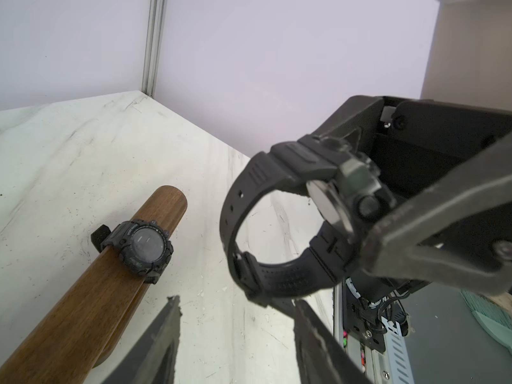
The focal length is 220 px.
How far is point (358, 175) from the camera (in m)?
0.076
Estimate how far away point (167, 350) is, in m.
0.078
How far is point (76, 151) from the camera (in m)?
0.413
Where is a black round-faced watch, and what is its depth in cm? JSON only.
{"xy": [141, 243], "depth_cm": 22.0}
